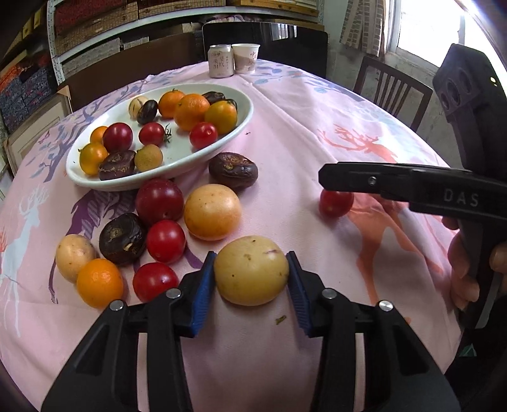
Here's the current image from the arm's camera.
Q: Thinking about the paper cup at x=246, y=57, would the pale yellow fruit at x=251, y=269 need to go farther away from the camera or closer to the camera to end up in the same spot?
A: closer
B: farther
A: B: farther
Q: Considering the gripper fingers open to 0.09 m, is the pale yellow fruit at x=251, y=269 narrow enough to fit between them?
A: Yes
B: No
A: A: Yes
Q: To reach where the pale yellow fruit at x=251, y=269 sits, must the drink can at x=221, y=61 move closer to the camera or farther from the camera?
A: farther
B: closer
A: B: closer
